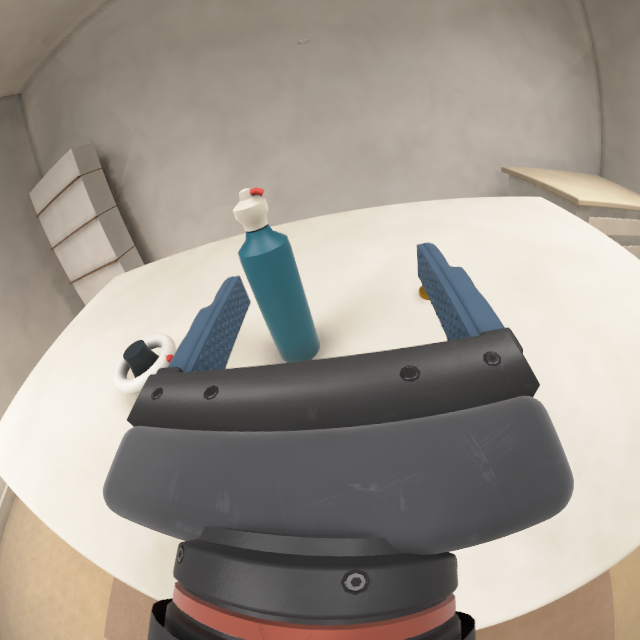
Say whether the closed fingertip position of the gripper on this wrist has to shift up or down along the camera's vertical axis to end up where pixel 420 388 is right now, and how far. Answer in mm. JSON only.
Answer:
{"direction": "down", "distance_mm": 41}

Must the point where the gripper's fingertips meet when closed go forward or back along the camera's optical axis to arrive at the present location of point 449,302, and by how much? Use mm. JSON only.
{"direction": "back", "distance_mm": 54}

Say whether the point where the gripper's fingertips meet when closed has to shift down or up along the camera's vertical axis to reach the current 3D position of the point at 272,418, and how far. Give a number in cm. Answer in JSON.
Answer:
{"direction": "down", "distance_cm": 4.8}

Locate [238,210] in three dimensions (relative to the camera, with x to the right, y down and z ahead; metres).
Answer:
(-0.081, -0.109, 0.250)

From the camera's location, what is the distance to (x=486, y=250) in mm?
497

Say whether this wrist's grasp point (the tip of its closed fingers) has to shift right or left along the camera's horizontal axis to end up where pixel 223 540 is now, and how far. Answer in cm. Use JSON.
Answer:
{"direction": "left", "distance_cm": 2.1}

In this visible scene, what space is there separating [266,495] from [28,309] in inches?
116.16

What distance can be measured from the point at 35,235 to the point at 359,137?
2.979 meters

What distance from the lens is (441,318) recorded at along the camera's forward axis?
0.366ft

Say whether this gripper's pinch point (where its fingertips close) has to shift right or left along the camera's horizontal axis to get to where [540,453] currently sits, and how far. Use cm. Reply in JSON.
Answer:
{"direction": "right", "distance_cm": 3.6}

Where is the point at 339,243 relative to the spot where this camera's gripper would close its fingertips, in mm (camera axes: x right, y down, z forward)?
(44, -163, 508)

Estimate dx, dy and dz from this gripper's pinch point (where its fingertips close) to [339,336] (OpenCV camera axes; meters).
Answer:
(0.024, 0.050, 0.244)

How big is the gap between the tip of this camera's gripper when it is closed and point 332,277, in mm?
387

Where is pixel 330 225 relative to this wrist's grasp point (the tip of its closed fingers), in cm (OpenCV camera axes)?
(2.7, -25.5, 63.0)

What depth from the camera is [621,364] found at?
0.683 feet

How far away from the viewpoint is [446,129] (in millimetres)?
1388

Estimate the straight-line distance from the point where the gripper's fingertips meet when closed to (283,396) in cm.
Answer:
10.0

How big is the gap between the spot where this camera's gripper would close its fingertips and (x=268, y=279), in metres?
0.148

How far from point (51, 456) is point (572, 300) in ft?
3.212

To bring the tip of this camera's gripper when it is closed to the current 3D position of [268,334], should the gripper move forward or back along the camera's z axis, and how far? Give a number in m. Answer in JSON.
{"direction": "forward", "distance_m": 0.285}
